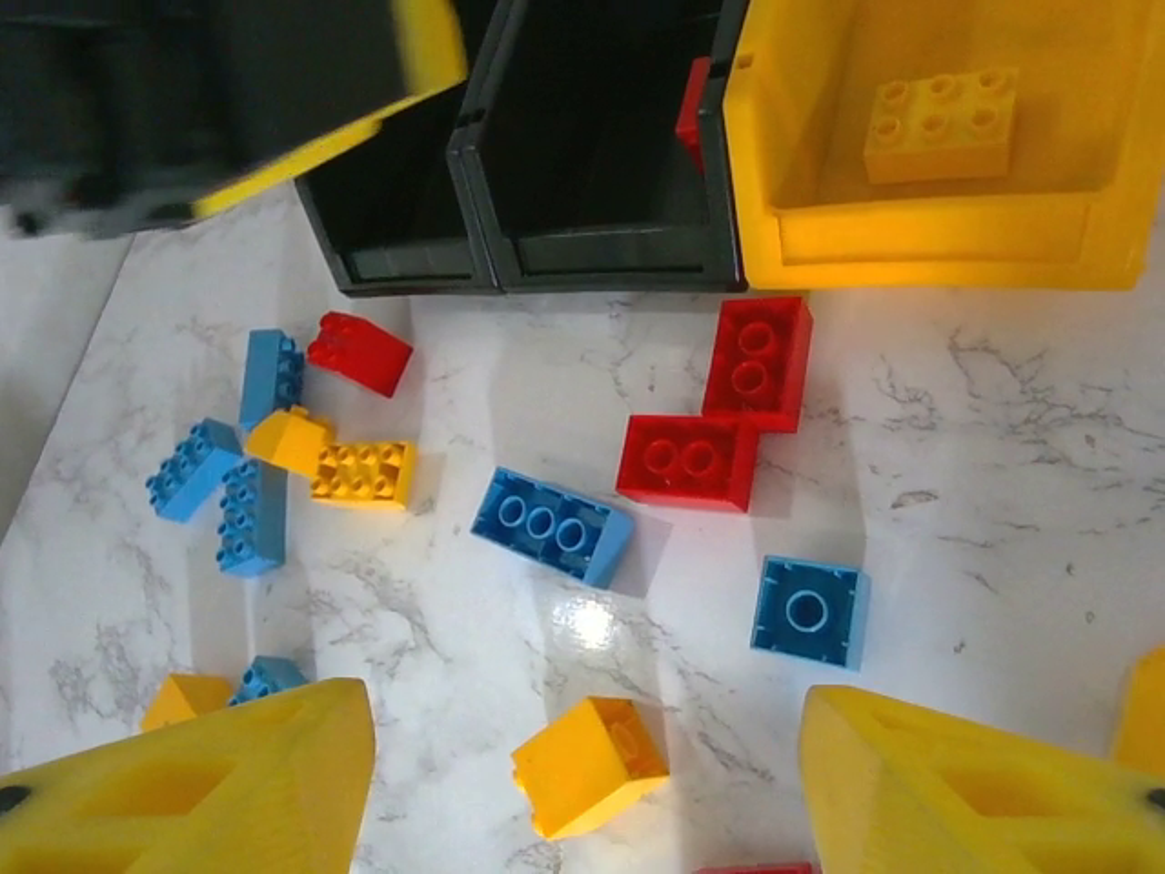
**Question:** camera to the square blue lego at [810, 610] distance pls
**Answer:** approximately 0.231 m

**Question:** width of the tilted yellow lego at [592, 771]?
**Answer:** approximately 0.053 m

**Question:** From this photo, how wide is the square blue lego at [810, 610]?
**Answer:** approximately 0.033 m

